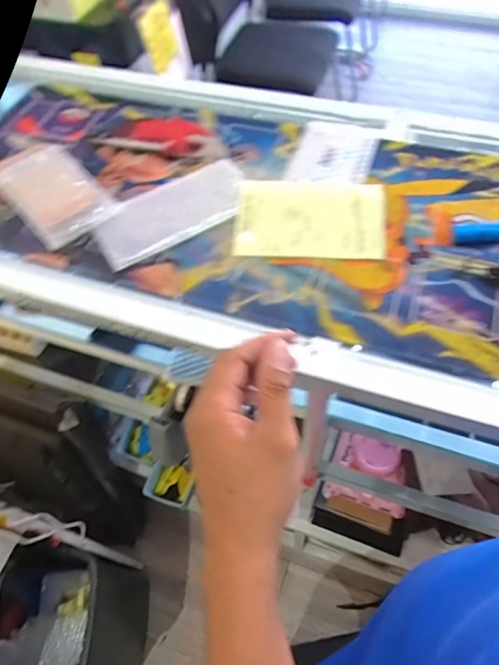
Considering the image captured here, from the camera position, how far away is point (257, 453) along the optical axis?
0.872 feet

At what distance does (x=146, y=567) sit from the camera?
124.9 centimetres

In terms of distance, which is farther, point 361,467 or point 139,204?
point 361,467

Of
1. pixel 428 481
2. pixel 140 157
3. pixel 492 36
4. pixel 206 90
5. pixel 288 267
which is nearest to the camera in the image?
pixel 288 267

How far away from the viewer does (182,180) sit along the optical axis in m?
0.533

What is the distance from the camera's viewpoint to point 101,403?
895mm

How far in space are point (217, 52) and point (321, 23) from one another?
1.526 ft

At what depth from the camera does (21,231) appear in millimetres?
499

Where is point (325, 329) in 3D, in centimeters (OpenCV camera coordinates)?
(7.0, -0.3, 41.7)

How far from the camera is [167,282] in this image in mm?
459

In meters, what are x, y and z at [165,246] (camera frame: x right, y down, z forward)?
(-0.087, -0.088, 0.476)

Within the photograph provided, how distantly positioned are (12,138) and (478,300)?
1.924ft

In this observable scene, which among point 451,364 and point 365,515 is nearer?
point 451,364

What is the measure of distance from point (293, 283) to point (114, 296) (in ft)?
0.579

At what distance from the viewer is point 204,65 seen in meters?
1.509

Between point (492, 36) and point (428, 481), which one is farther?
point (492, 36)

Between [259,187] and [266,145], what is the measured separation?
88 millimetres

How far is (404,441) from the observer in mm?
562

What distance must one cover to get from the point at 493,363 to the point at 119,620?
1.152 meters

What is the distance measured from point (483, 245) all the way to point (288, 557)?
1.086 metres

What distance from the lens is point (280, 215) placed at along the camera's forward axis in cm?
47.8

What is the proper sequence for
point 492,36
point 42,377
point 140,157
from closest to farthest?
point 140,157 → point 42,377 → point 492,36

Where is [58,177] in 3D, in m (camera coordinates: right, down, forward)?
(-0.218, -0.177, 0.535)
